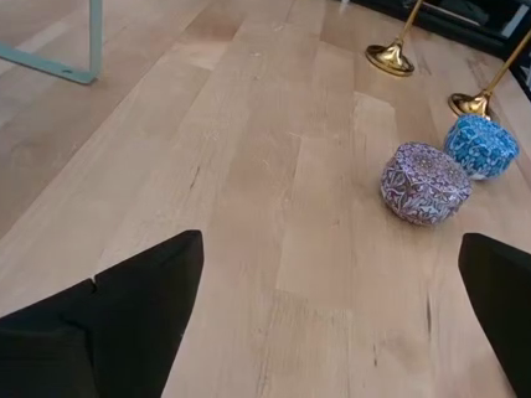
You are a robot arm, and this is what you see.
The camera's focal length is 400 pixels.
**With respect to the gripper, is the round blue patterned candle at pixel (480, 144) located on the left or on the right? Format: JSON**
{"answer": "right"}

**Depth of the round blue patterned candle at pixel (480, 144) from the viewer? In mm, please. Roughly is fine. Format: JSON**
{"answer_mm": 366}

